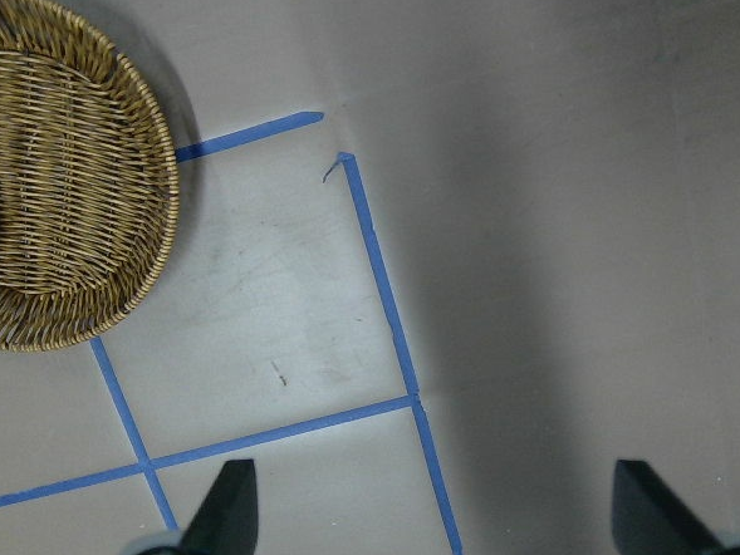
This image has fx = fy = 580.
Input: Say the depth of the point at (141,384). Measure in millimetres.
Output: ~483 mm
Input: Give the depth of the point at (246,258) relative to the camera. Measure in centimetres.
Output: ~45.8 cm
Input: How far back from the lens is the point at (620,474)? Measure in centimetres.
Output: ~14.1 cm
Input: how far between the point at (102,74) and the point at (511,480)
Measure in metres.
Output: ~0.450 m
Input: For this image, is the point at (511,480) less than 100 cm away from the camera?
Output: yes
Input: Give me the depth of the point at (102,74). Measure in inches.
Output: ~16.3 in
